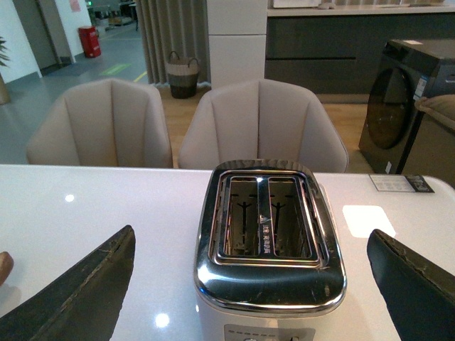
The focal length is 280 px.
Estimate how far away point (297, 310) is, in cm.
24.4
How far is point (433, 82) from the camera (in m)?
1.480
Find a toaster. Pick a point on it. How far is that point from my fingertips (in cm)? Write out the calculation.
Where the fingertips would meet: at (249, 237), depth ≈ 10.0 cm
Toaster: at (269, 275), depth ≈ 26.8 cm
Forward = object depth − fingertip depth = 26.8 − 10.0 = 16.8 cm
Right of the fingertips ≈ 3.2 cm
Down from the fingertips ≈ 7.4 cm
Straight-line distance = √(forward² + right² + down²) = √(16.8² + 3.2² + 7.4²) = 18.6 cm
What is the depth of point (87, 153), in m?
0.989
